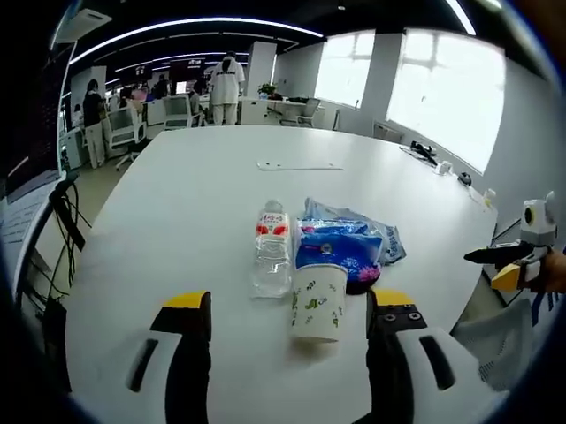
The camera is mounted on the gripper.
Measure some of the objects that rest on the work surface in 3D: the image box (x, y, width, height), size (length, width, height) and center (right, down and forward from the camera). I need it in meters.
1. white paper cup: [291, 264, 57, 79]; [0.079, 0.056, 0.071]; [0.034, 0.111, 0.187] m

